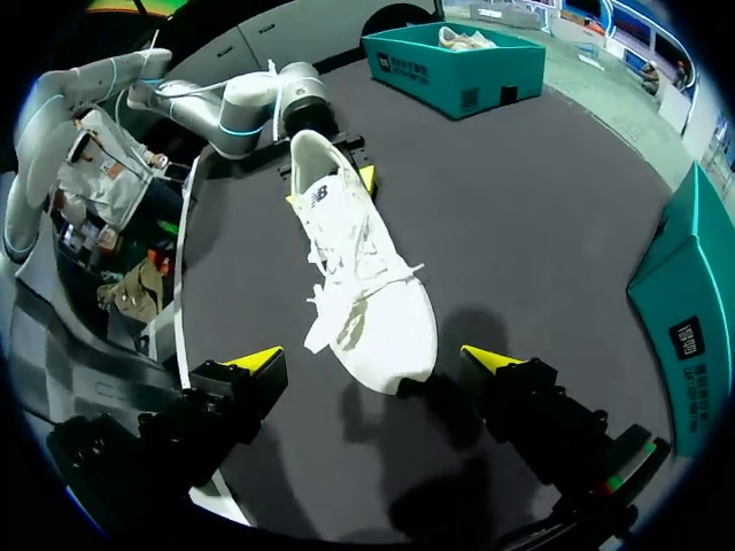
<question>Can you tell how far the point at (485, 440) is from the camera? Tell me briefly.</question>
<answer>6.8 inches.</answer>
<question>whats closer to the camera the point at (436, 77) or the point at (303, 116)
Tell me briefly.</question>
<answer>That's the point at (303, 116).</answer>
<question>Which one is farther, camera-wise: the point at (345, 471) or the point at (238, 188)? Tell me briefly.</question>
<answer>The point at (238, 188), I'd say.</answer>
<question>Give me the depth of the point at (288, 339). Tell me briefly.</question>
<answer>Around 10.8 inches.</answer>
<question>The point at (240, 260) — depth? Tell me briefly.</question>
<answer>Its depth is about 14.0 inches.</answer>
